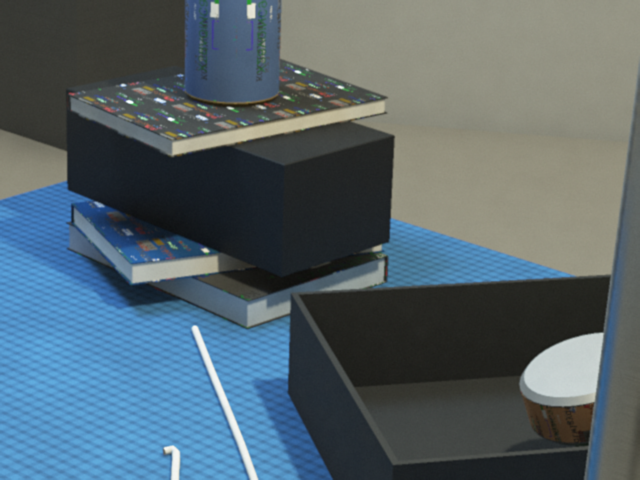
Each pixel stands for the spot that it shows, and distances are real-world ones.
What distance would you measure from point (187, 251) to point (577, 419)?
0.411 metres

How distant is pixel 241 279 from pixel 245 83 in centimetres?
15.0

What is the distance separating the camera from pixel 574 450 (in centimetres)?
108.4

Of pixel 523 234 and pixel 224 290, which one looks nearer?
pixel 224 290

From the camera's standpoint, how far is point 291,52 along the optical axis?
171.07 inches

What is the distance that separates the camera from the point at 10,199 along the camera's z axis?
1683 millimetres

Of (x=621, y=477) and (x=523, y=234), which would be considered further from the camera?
(x=523, y=234)

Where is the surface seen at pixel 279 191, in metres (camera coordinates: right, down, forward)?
(-0.030, -0.035, 1.395)

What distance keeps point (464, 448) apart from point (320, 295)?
146 mm

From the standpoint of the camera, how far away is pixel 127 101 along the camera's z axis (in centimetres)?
147.5

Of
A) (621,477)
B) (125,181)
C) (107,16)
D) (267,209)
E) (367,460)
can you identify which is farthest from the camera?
(107,16)

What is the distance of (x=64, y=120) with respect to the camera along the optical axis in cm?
406.3

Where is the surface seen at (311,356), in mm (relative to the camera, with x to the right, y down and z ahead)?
(-6, 76, 1244)

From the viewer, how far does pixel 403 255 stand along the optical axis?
158.5cm

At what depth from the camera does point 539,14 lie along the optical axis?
422.5 centimetres

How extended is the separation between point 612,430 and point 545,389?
1.391ft

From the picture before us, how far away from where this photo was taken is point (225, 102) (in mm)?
1464

